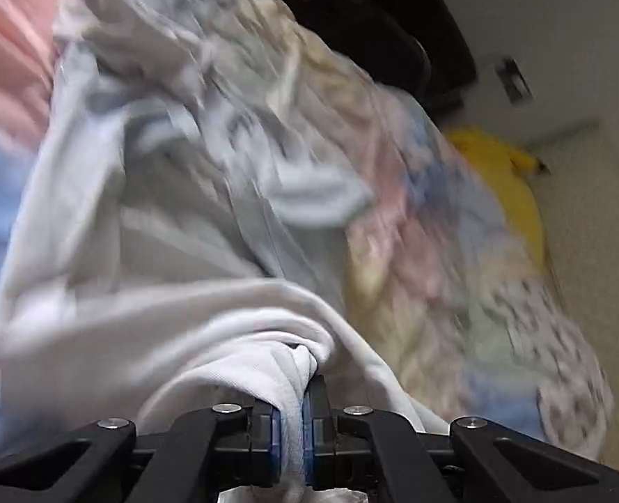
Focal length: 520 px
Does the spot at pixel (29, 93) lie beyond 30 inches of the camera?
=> No
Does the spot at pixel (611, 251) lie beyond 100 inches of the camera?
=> No
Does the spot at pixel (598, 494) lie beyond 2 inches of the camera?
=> Yes
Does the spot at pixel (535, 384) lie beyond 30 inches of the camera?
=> Yes
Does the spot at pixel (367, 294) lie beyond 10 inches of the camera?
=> Yes
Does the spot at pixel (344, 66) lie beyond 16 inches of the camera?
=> Yes
